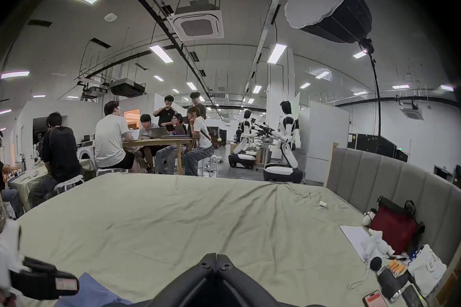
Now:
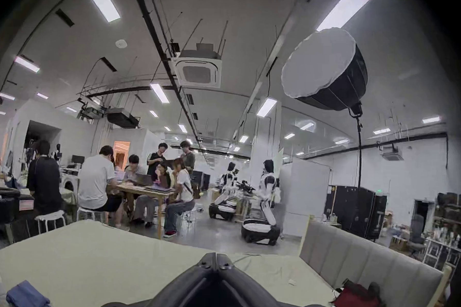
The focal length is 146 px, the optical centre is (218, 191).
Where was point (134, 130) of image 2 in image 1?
[141, 97]
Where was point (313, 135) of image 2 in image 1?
[329, 84]
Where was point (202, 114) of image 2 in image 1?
[209, 70]
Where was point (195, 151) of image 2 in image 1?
[208, 108]
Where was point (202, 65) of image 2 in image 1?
[201, 18]
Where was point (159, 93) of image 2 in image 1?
[160, 54]
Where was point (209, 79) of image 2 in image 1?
[211, 30]
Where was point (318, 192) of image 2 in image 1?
[339, 137]
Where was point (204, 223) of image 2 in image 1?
[225, 172]
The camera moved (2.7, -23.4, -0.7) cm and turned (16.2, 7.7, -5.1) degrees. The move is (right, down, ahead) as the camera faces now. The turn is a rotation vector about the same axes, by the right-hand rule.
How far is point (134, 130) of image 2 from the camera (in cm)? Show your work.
Match in image 1: (141, 97)
Lens distortion: too large to triangulate
Depth by eye ≈ 618.5 cm
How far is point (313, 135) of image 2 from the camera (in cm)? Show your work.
Match in image 1: (329, 84)
Lens distortion: too large to triangulate
Depth by eye ≈ 647.9 cm
